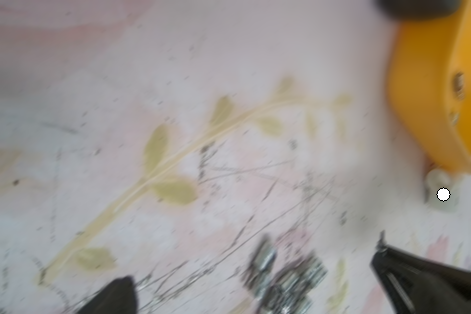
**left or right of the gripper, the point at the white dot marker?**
right

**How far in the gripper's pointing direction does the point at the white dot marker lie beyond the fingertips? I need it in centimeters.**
25.8 cm

